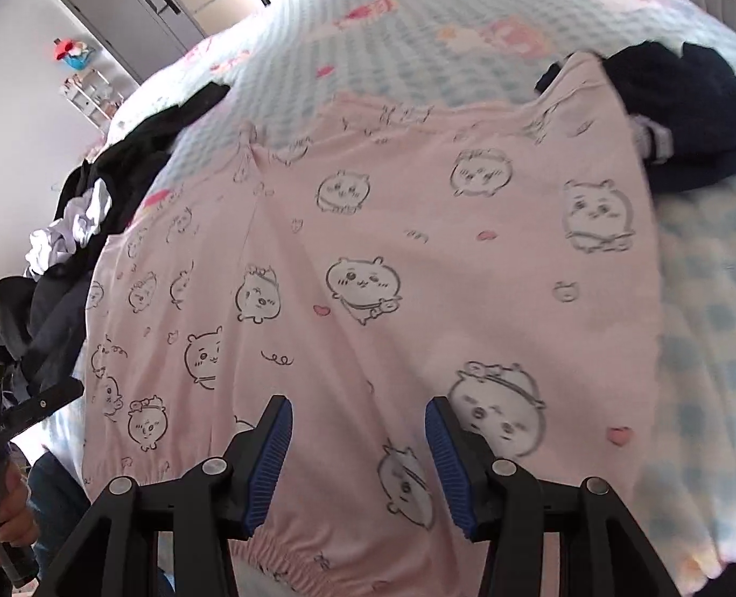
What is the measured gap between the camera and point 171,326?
23.8cm

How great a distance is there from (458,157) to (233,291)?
190 mm

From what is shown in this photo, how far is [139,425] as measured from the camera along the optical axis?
0.200 m

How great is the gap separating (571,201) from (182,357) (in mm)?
280

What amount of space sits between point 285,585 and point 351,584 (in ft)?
0.150

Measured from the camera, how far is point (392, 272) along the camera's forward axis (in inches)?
7.36

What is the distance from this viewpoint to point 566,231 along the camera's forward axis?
154mm

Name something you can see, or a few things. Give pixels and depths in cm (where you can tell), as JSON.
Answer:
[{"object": "pink garment", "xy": [383, 269], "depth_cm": 19.0}, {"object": "checked bedspread", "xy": [706, 302]}]

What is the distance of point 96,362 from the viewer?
0.840 feet

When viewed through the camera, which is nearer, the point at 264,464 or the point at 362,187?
the point at 264,464

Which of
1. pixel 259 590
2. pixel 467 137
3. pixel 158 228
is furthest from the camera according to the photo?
pixel 158 228

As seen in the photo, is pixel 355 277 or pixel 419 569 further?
pixel 355 277

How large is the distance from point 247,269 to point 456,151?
0.178 m

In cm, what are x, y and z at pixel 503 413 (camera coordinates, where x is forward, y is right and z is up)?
(12.5, 5.7, -4.8)

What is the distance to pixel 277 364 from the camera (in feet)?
0.598

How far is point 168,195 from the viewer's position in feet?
1.199

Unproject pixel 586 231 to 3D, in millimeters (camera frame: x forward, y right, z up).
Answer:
(148, 118, 38)

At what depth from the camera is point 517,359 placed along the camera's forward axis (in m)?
0.132
